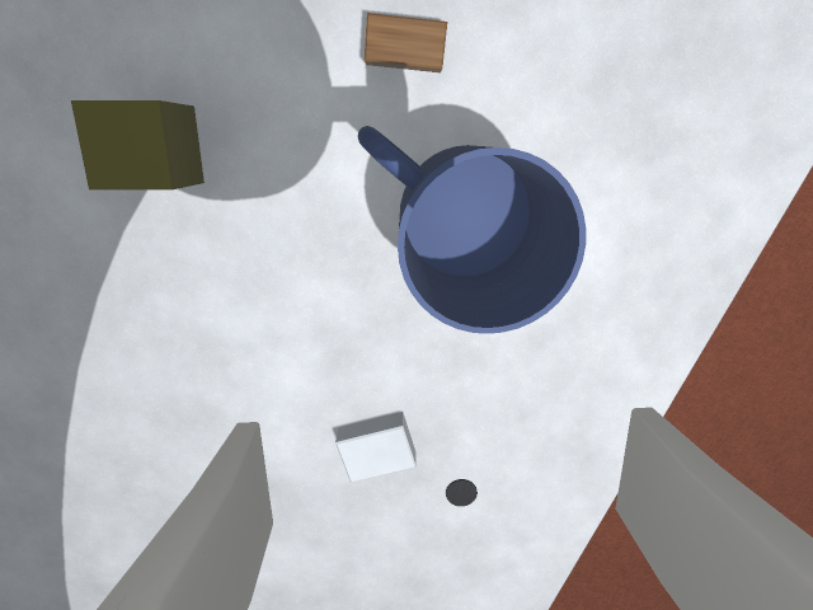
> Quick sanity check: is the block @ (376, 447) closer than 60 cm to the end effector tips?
Yes
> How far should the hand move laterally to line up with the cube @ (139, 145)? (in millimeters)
139 mm left
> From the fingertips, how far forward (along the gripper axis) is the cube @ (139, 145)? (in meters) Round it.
0.20 m
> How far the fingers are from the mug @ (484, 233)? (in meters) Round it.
0.23 m
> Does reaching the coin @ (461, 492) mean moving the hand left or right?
Right
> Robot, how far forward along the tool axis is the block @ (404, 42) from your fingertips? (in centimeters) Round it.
22 cm
